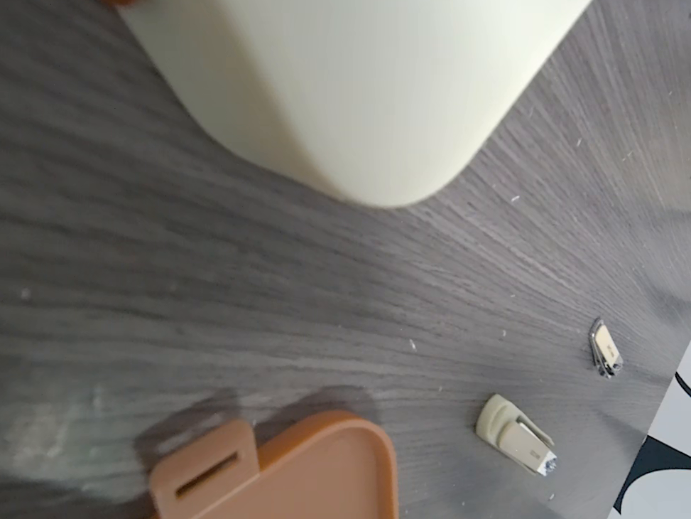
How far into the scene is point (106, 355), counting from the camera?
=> 7.4 cm
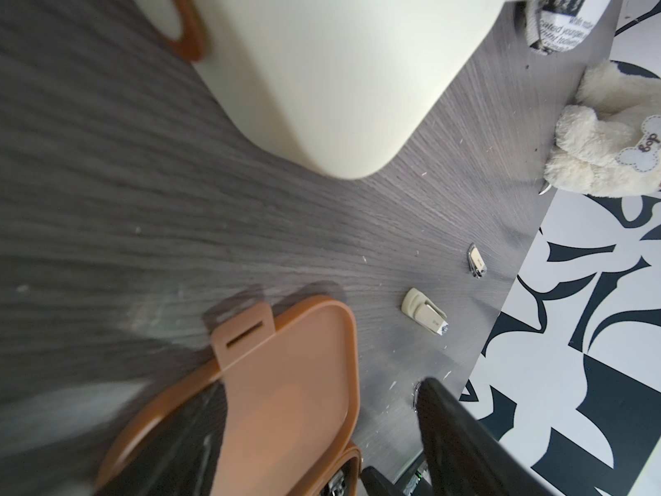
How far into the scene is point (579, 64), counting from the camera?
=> 34.5 cm
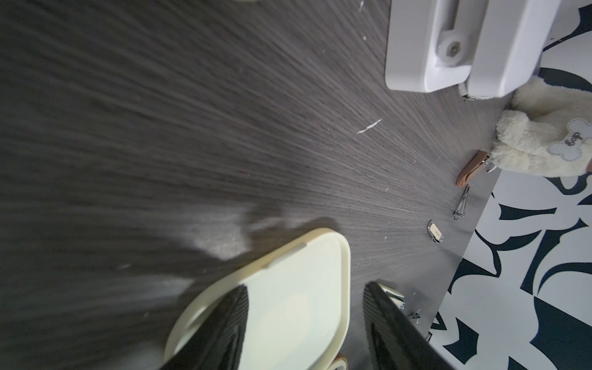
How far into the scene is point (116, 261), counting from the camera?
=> 6.3 cm
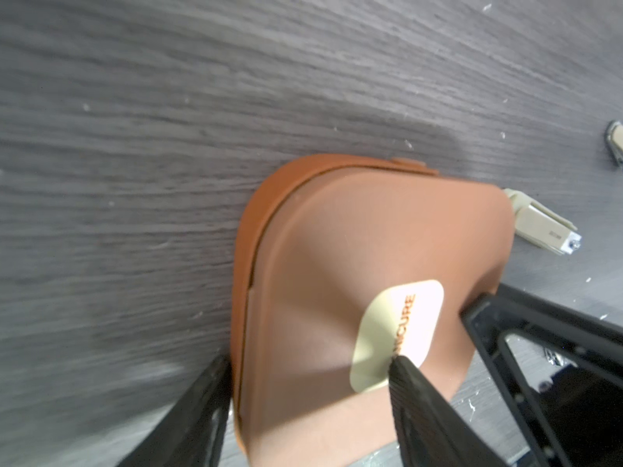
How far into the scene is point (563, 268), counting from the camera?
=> 20.3 cm
